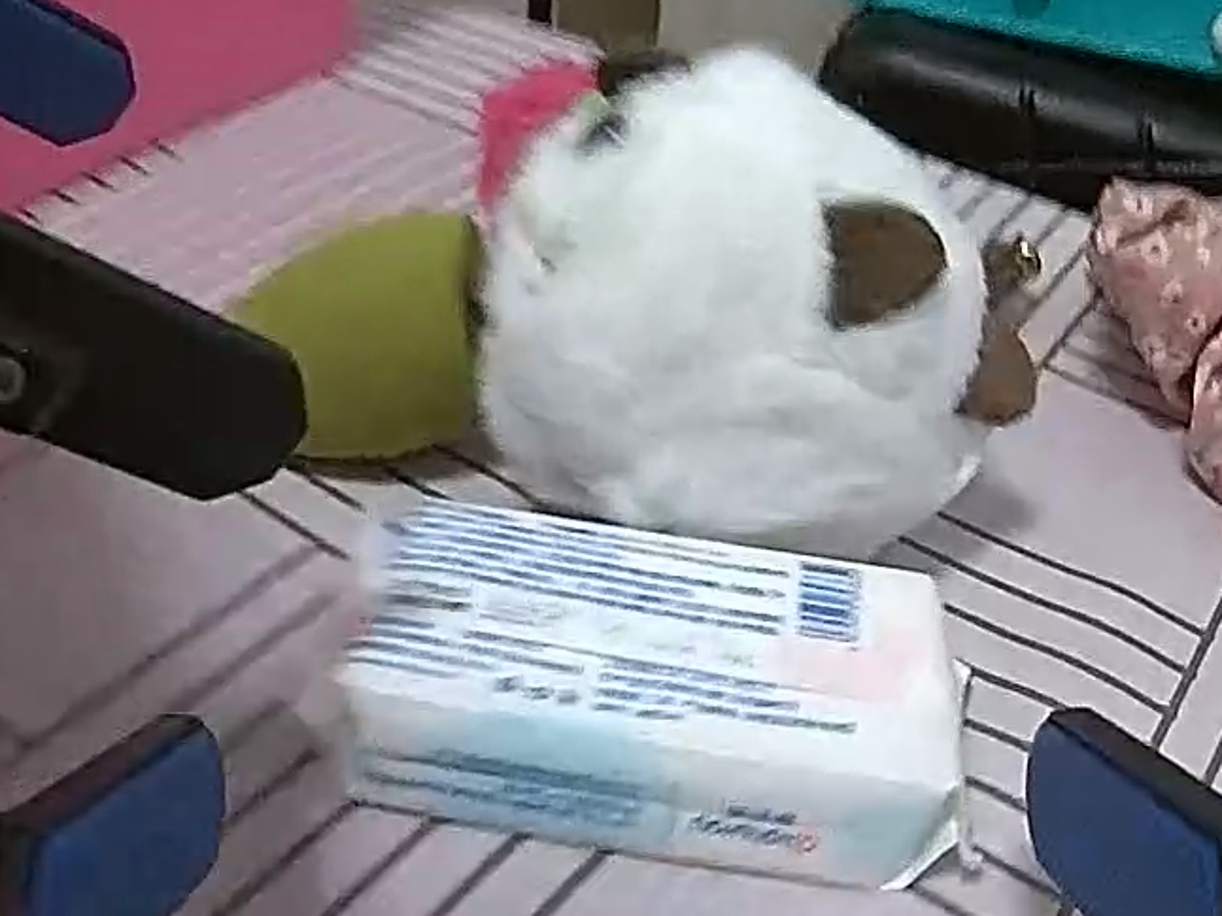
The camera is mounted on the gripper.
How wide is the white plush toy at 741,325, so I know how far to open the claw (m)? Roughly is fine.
0.08m
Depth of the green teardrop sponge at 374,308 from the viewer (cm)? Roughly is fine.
22cm
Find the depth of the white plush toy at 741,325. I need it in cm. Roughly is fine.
18cm
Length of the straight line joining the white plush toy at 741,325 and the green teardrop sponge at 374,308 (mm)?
67mm
